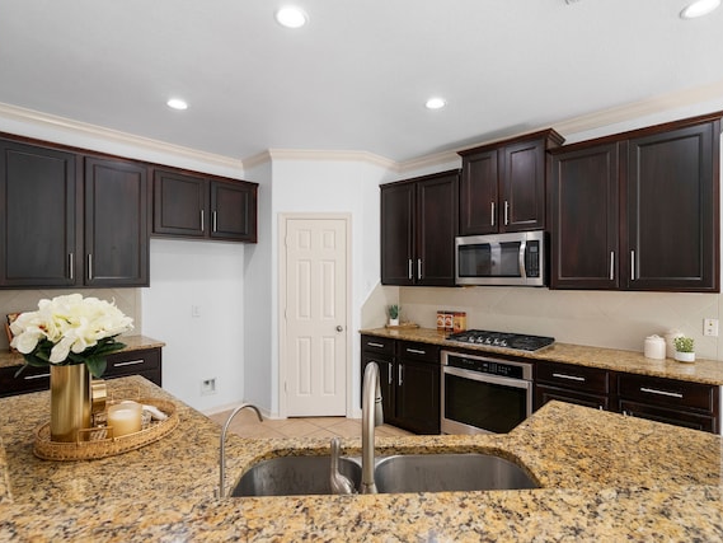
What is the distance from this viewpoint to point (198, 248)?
411 centimetres

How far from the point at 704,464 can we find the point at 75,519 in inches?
57.4

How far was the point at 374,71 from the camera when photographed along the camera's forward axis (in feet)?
7.97

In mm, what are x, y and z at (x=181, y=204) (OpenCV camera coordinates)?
(-1641, -614, 3690)

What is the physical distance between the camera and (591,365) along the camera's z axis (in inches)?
101

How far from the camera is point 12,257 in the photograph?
9.36ft

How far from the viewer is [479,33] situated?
6.64 feet

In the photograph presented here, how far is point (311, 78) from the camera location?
2522mm

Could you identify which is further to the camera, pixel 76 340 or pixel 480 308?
pixel 480 308

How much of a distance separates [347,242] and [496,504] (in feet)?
11.4

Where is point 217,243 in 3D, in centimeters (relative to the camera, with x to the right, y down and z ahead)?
(-150, -29, 424)

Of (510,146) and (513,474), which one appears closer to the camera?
(513,474)

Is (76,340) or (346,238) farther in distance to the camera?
(346,238)

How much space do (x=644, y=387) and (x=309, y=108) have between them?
2921mm

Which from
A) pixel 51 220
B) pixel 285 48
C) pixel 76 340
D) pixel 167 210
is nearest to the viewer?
pixel 76 340

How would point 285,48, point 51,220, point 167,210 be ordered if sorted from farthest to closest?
1. point 167,210
2. point 51,220
3. point 285,48

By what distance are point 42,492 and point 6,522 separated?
0.56 m

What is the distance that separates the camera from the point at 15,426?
1433 millimetres

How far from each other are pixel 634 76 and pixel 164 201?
368 cm

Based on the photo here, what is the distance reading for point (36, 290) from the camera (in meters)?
3.23

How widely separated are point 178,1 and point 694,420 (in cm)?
346

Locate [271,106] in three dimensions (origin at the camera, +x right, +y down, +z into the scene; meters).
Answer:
(-0.66, -1.21, 2.95)

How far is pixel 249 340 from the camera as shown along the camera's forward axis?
4321 millimetres
